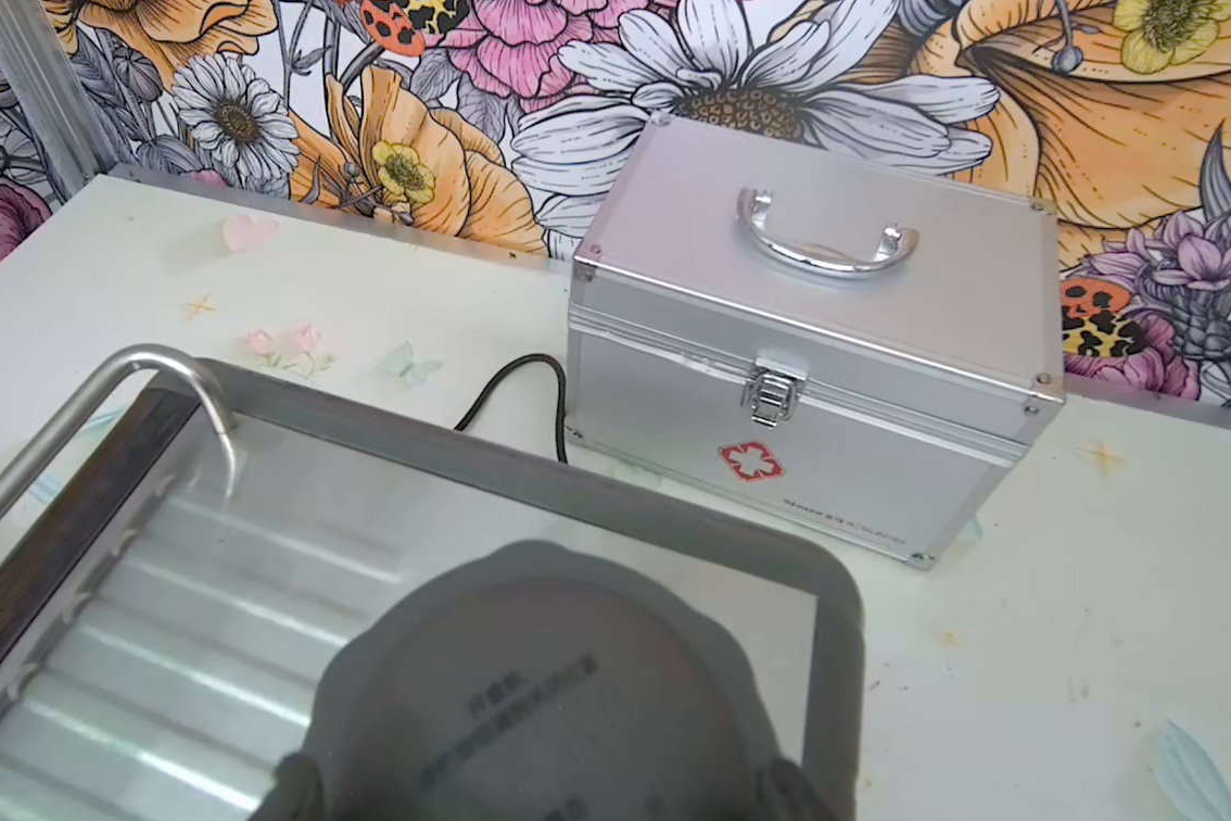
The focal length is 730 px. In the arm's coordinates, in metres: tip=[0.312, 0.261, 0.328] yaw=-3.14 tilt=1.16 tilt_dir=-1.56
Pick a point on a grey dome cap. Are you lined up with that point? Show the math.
Grey dome cap: pixel (534, 711)
Going straight down, the gripper lands at: (545, 793)
Offset right in the picture ≈ -0.002 m
Offset up in the picture ≈ 0.008 m
Picture right, in the arm's axes = (cos(yaw), sin(yaw)) = (cos(-3.14), sin(-3.14)) = (-1.000, -0.002)
Picture up, in the arm's axes = (-sin(yaw), cos(yaw)) = (0.002, -1.000)
Move = offset right × picture right + offset up × picture up = -0.002 × (-1.000, -0.002) + 0.008 × (0.002, -1.000) = (0.002, -0.008) m
Target = tip + move = (0.312, 0.261) + (0.002, -0.008) = (0.314, 0.253) m
Distance to move = √(0.002² + (-0.008)²) = 0.008 m
Lined up (within 0.02 m)? 0.008 < 0.02, so yes
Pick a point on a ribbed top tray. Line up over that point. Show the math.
Ribbed top tray: pixel (148, 711)
Going straight down, the gripper lands at: (545, 793)
Offset right in the picture ≈ -0.088 m
Offset up in the picture ≈ 0.026 m
Picture right, in the arm's axes = (cos(yaw), sin(yaw)) = (cos(-3.14), sin(-3.14)) = (-1.000, -0.002)
Picture up, in the arm's axes = (-sin(yaw), cos(yaw)) = (0.002, -1.000)
Move = offset right × picture right + offset up × picture up = -0.088 × (-1.000, -0.002) + 0.026 × (0.002, -1.000) = (0.088, -0.026) m
Target = tip + move = (0.312, 0.261) + (0.088, -0.026) = (0.400, 0.235) m
Distance to move = √(0.088² + (-0.026)²) = 0.092 m
Lined up before the move (within 0.02 m)? 0.092 ≥ 0.02, so no
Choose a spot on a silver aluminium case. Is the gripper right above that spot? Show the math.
Silver aluminium case: pixel (814, 370)
Going straight down, the gripper lands at: (545, 793)
Offset right in the picture ≈ 0.144 m
Offset up in the picture ≈ 0.238 m
Picture right, in the arm's axes = (cos(yaw), sin(yaw)) = (cos(-3.14), sin(-3.14)) = (-1.000, -0.002)
Picture up, in the arm's axes = (-sin(yaw), cos(yaw)) = (0.002, -1.000)
Move = offset right × picture right + offset up × picture up = 0.144 × (-1.000, -0.002) + 0.238 × (0.002, -1.000) = (-0.144, -0.238) m
Target = tip + move = (0.312, 0.261) + (-0.144, -0.238) = (0.168, 0.023) m
Distance to move = √((-0.144)² + (-0.238)²) = 0.278 m
Lined up (within 0.02 m)? 0.278 ≥ 0.02, so no
